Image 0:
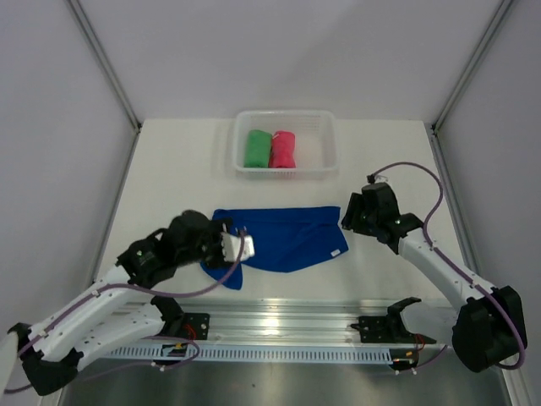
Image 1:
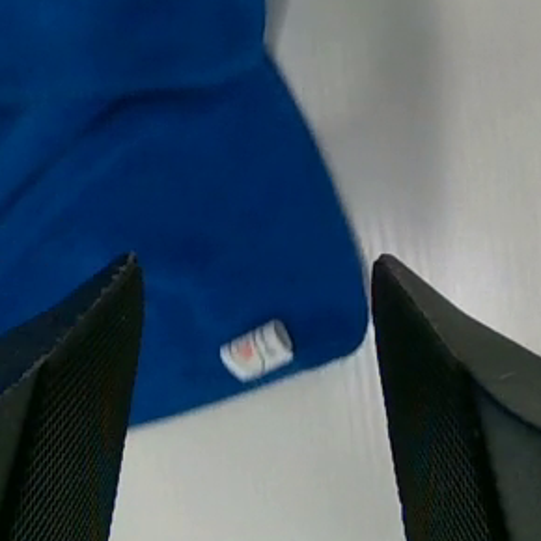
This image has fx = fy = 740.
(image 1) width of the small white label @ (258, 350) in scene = 1.6 centimeters
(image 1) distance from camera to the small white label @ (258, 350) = 25.4 centimeters
